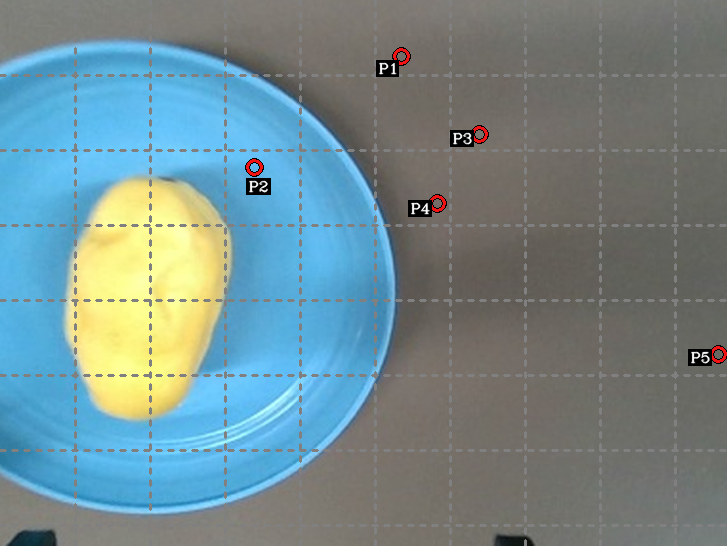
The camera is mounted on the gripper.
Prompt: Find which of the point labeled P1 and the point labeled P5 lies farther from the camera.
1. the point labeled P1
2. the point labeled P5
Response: 2.

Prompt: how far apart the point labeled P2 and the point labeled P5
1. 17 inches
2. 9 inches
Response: 2.

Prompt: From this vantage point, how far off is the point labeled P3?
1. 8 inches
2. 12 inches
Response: 2.

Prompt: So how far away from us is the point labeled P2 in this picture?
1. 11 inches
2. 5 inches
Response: 1.

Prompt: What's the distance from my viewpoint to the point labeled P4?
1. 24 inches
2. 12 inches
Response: 2.

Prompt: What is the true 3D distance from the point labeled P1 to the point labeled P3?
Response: 2 inches

